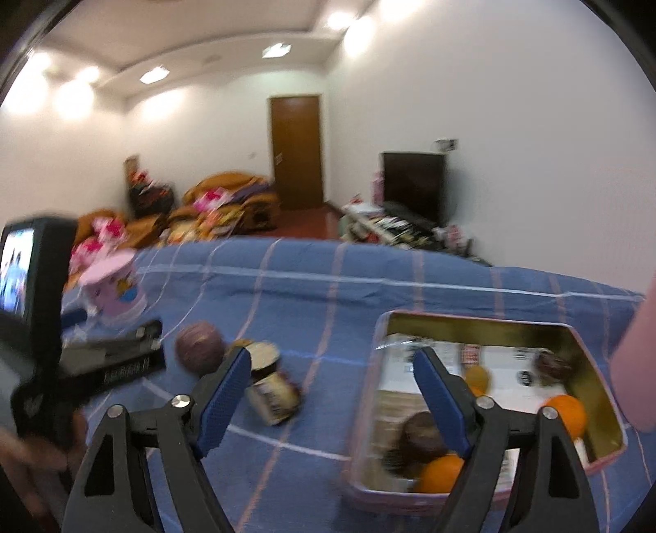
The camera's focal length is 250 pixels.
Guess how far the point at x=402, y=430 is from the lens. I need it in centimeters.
Around 13.3 cm.
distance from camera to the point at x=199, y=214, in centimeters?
286.4 cm from the camera.
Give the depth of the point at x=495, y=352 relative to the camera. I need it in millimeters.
Estimated at 197 mm.
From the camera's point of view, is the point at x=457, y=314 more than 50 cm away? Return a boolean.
False
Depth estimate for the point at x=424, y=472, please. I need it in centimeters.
Somewhere near 10.6 cm.
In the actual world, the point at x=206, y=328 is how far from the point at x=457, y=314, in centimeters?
Just about 23.7 cm.
